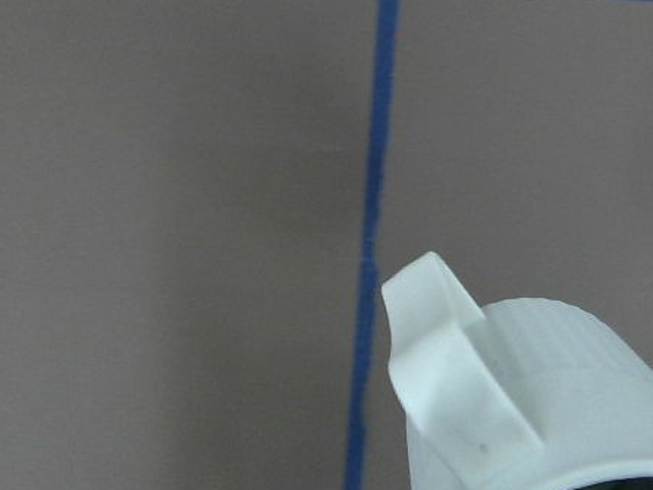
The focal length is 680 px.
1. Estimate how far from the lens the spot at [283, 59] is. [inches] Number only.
12.7
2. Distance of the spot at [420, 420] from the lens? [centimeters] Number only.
14.3
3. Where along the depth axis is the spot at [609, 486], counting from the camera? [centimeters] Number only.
19.5
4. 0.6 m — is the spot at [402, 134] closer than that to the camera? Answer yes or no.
Yes
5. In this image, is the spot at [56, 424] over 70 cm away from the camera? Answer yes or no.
No
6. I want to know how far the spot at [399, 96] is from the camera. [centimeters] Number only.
32.6
